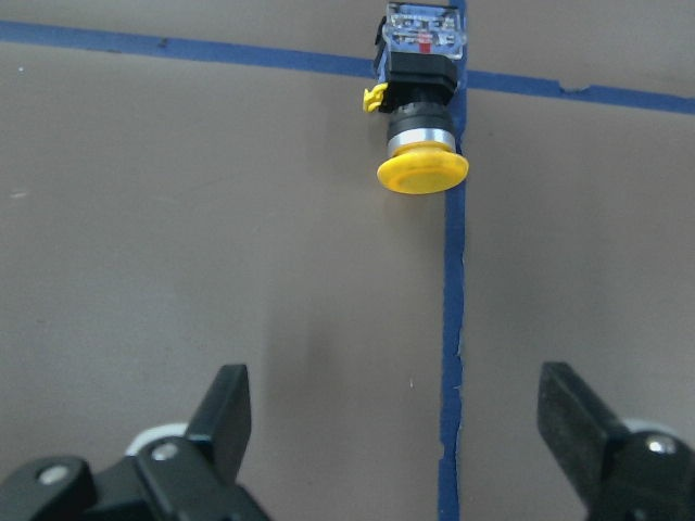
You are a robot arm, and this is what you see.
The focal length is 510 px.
Q1. Estimate the distance from the camera to pixel (110,129).
(A) 98.4 cm
(B) 207.5 cm
(C) 22.1 cm
(D) 46.7 cm
A1. (C)

Q2. Does pixel (224,452) or pixel (418,34) sit farther from the camera?
(A) pixel (224,452)
(B) pixel (418,34)
A2. (B)

Q3. Please determine how far apart pixel (110,129) and pixel (224,452) are.
(A) 10.6 cm
(B) 16.2 cm
A3. (B)

